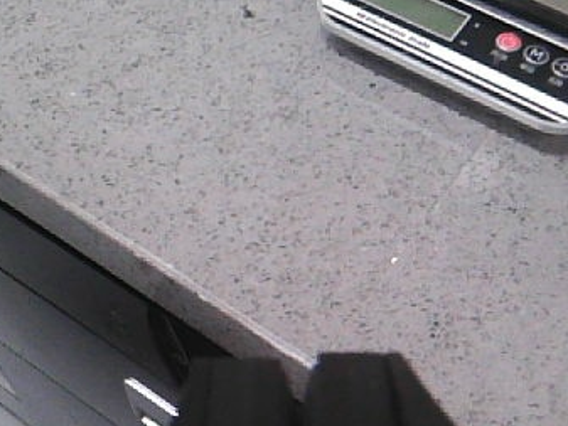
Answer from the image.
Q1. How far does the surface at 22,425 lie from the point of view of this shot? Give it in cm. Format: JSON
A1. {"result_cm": 110.3}

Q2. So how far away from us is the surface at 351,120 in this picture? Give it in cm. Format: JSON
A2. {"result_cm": 40.1}

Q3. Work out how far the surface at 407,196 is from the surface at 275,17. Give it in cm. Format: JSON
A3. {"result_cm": 13.0}

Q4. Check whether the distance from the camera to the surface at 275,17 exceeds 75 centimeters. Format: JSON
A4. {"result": false}

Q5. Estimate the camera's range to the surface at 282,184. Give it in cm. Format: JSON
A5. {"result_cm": 37.8}

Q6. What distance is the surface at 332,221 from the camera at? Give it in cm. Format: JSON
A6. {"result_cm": 36.7}

